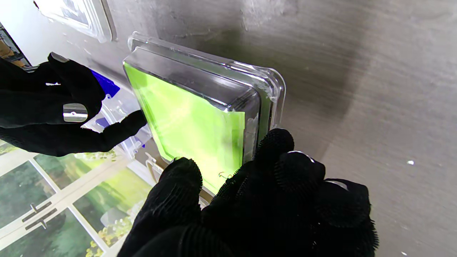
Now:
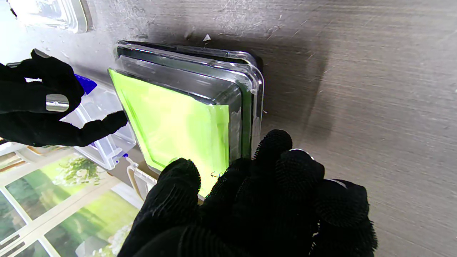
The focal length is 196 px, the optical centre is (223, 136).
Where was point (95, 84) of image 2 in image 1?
[118, 88]
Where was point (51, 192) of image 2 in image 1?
[74, 165]
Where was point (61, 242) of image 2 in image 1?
[87, 211]
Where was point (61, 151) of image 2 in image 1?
hidden
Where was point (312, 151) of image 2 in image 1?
hidden
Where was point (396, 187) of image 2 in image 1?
hidden
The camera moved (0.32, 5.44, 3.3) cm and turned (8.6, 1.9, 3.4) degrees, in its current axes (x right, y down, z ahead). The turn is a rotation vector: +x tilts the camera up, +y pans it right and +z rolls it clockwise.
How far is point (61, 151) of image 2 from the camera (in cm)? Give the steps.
Same point in image 1: hidden, so can't triangulate
Estimated depth ≈ 75.0 cm
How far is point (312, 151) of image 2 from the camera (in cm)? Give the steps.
Same point in image 1: hidden, so can't triangulate
Estimated depth ≈ 17.3 cm
